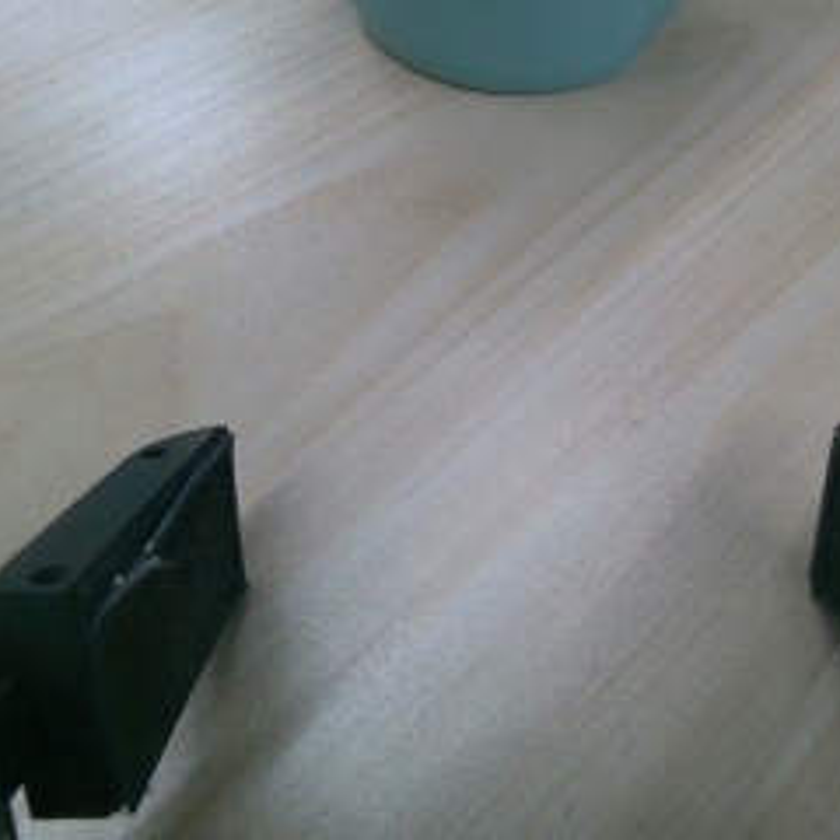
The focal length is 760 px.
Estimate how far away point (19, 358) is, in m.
0.120
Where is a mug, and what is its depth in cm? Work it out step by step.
Location: (488, 43)
Edges: (383, 47), (642, 47)
Span in pixels = 642 - 383 = 259 px
Actual span ≈ 5.1 cm
Distance = focal length × actual span / span in pixels = 760 × 5.1 / 259 = 15.0 cm
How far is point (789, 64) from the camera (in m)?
0.157
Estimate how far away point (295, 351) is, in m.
0.121
